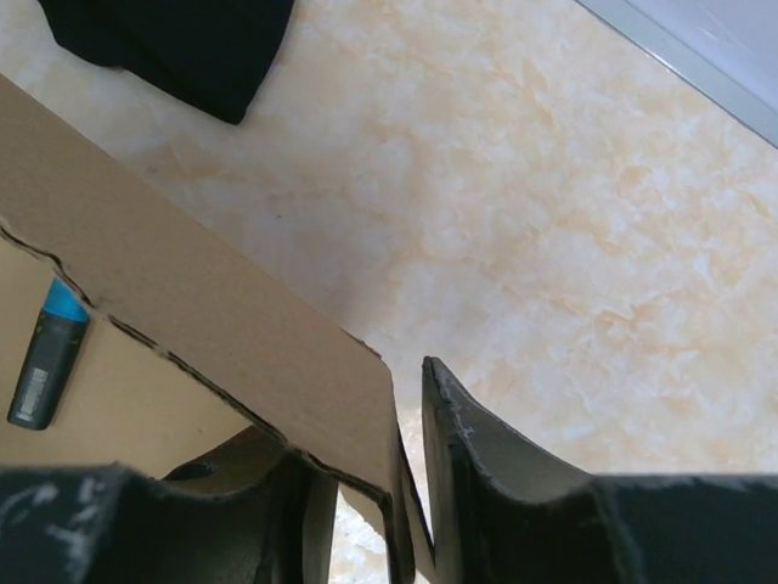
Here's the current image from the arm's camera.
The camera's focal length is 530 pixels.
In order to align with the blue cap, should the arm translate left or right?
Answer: left
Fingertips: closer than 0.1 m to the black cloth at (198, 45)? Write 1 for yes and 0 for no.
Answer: 0
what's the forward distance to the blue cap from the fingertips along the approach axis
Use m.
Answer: 0.121 m
